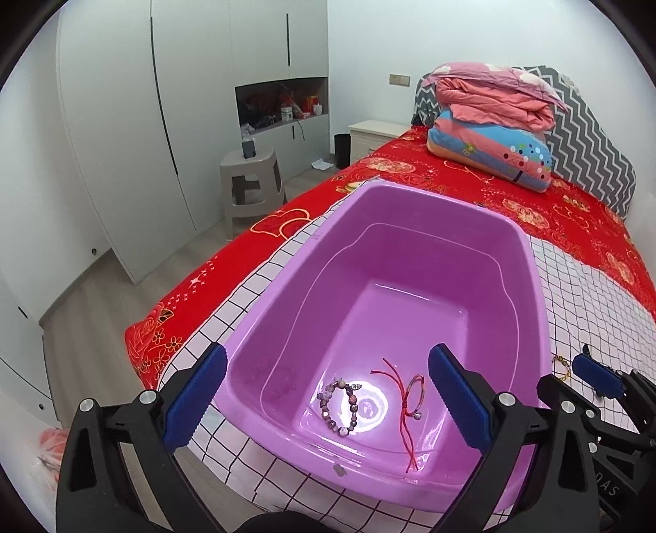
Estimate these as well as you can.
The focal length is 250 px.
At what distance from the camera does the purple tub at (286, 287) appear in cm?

21.7 centimetres

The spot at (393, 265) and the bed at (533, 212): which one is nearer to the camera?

the spot at (393, 265)

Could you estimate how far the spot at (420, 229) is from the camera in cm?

37.0 centimetres

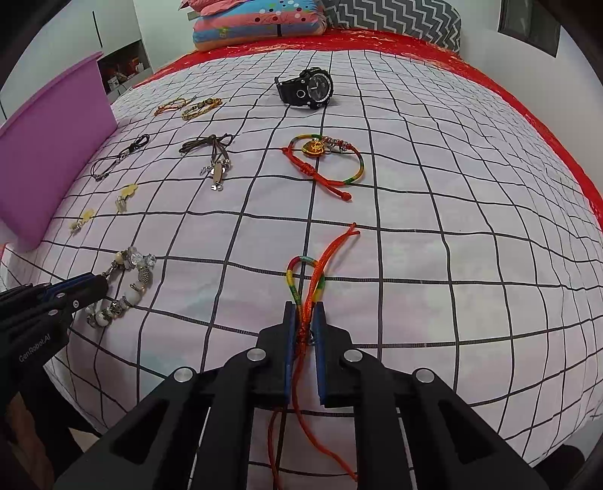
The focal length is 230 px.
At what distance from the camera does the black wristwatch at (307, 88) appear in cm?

21.5 centimetres

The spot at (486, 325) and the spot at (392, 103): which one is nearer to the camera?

the spot at (486, 325)

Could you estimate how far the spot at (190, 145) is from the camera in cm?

21.0 centimetres

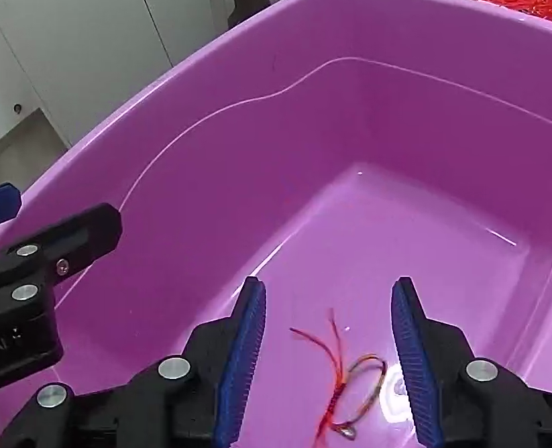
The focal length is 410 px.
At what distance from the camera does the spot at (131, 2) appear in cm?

127.2 centimetres

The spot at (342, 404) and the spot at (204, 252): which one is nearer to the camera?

the spot at (342, 404)

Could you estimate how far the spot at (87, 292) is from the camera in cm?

25.5 centimetres

